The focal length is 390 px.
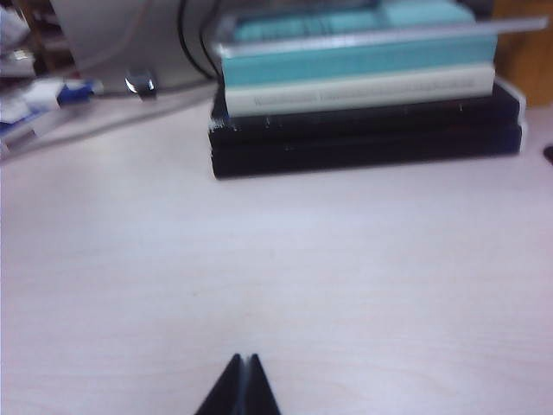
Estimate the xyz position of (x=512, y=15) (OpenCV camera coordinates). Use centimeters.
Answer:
(23.8, -19.6, 40.4)

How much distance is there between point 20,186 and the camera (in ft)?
1.31

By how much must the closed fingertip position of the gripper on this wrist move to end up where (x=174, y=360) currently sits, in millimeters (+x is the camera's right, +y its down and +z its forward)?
(-53, 52, 133)

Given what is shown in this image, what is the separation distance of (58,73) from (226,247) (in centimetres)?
49.9

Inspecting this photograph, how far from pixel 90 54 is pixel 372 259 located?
20.34 inches

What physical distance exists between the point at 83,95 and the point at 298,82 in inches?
12.30

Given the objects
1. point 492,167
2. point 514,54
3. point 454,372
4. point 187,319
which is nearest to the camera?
point 454,372

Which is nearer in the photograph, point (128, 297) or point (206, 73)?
point (128, 297)

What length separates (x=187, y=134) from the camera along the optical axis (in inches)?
18.20

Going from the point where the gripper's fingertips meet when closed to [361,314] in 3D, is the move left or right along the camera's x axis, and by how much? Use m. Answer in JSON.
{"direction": "right", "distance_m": 0.058}

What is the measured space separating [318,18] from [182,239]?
0.30 metres

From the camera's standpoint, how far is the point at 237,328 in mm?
242

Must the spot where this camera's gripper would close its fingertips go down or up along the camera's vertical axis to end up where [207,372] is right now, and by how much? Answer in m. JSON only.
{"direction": "down", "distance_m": 0.056}

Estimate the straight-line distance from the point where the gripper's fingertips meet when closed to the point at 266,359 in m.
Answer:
0.14

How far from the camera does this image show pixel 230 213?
335 millimetres

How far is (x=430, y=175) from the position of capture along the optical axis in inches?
13.91

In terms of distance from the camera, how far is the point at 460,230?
0.963 feet

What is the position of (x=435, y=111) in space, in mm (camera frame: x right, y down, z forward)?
(141, -86, 360)

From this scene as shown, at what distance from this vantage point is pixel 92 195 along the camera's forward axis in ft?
1.23

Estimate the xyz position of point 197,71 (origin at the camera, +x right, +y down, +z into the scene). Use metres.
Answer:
(-0.122, -0.195, 0.571)

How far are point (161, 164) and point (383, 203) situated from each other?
0.23m

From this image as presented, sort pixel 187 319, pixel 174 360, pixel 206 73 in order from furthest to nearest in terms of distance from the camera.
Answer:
pixel 206 73, pixel 187 319, pixel 174 360

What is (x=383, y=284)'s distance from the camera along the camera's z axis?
0.26 meters

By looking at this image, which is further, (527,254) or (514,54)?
(514,54)

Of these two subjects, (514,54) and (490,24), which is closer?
(490,24)

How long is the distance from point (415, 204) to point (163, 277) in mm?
205

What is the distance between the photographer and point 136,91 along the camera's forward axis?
538 millimetres
